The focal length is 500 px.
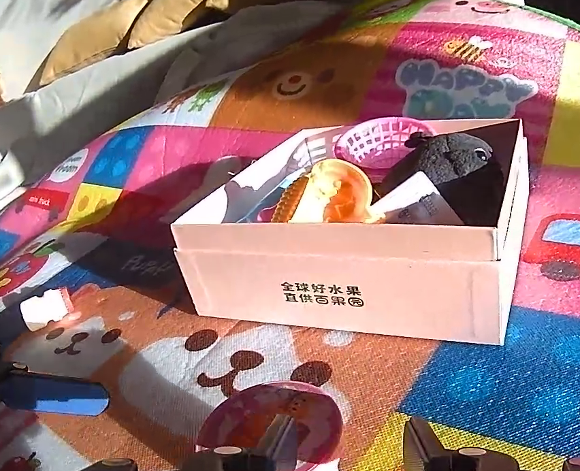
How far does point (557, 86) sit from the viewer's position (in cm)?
46.2

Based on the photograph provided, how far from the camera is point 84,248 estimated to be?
1.729 feet

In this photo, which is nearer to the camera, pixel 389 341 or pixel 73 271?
pixel 389 341

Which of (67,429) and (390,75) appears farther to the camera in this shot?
(390,75)

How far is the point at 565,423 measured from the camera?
18.8 cm

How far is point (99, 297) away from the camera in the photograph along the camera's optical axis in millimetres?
412

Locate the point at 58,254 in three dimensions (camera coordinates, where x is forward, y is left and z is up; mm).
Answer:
(525, 258, -14)

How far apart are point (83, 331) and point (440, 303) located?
26.8cm

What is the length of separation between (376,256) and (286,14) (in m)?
0.915

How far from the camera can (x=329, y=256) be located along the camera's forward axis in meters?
0.266

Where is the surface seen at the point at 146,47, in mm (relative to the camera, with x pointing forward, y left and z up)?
(1312, 403, 527)

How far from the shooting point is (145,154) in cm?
65.5

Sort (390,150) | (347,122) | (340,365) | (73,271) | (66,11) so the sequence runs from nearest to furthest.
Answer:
(340,365) < (390,150) < (73,271) < (347,122) < (66,11)

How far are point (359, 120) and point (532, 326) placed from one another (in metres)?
0.329

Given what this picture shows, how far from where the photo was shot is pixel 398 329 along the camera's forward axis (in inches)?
10.58

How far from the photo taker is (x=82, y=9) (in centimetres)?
155.8

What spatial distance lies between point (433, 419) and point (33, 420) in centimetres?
24.4

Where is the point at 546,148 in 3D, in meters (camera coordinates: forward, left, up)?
(0.421, -0.231, 0.086)

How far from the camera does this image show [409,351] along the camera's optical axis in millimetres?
260

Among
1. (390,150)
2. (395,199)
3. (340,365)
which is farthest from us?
(390,150)

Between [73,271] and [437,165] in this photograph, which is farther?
[73,271]

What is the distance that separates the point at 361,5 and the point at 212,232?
2.236 feet

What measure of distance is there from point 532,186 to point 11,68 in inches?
75.93
